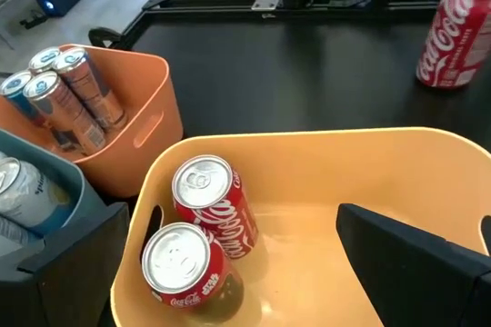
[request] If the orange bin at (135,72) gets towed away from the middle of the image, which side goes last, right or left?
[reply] Right
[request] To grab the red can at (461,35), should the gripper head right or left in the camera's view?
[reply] Right
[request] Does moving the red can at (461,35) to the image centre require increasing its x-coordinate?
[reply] No
